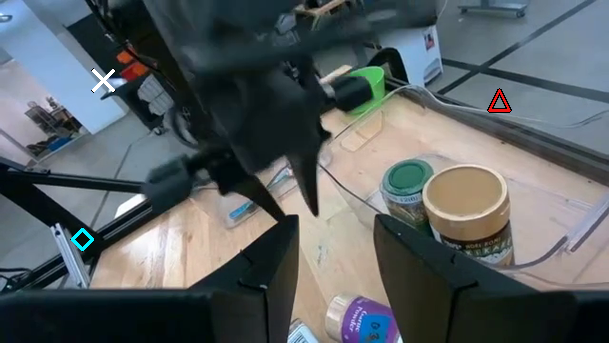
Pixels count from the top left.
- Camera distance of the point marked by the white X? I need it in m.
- 4.4 m
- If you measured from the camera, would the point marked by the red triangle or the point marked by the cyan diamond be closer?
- the point marked by the cyan diamond
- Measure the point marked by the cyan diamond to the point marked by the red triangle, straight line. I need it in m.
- 2.0 m
